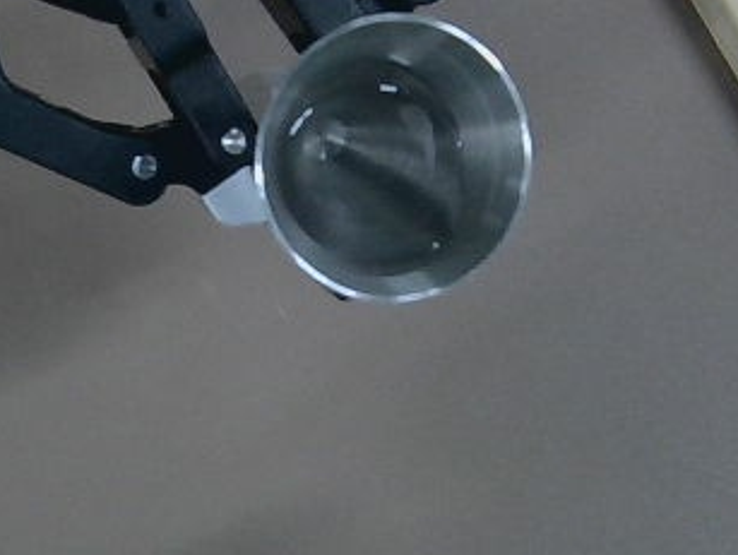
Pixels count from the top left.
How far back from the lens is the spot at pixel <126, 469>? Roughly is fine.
~34 centimeters
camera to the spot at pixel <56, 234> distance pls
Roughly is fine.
~37 centimeters
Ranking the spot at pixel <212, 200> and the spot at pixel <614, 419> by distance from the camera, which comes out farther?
the spot at pixel <614, 419>
